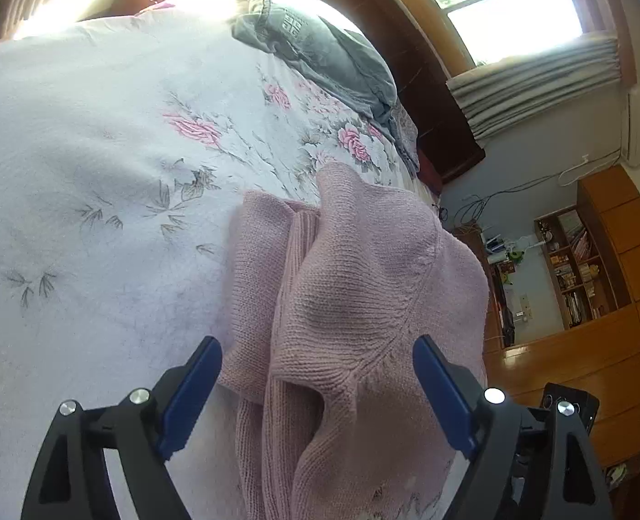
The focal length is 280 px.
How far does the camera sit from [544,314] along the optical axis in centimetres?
200.4

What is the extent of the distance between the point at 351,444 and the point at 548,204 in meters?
3.001

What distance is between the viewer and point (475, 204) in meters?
2.199

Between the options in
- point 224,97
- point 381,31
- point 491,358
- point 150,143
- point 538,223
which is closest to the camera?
point 150,143

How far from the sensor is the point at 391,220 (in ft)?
0.685

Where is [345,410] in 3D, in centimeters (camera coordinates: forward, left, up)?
(12.1, -1.2, -7.2)

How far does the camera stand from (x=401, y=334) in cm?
16.2

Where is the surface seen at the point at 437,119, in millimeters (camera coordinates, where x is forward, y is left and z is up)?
(1495, -737, 884)

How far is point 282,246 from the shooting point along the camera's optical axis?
0.695 feet

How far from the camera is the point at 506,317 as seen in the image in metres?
1.866

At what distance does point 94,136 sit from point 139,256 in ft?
0.386

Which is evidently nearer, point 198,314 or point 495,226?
point 198,314

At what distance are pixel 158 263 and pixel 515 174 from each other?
2.517 metres

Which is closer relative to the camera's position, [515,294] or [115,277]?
[115,277]

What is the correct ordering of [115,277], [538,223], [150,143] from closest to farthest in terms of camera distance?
[115,277] < [150,143] < [538,223]

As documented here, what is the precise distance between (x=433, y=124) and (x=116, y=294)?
1846 mm

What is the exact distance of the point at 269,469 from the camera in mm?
121

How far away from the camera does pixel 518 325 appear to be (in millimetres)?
2134

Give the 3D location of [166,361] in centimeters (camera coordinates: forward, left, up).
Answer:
(13.9, 9.0, -5.8)

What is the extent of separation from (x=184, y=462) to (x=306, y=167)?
2.031 ft

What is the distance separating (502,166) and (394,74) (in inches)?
46.65

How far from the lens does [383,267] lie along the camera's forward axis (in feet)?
0.601
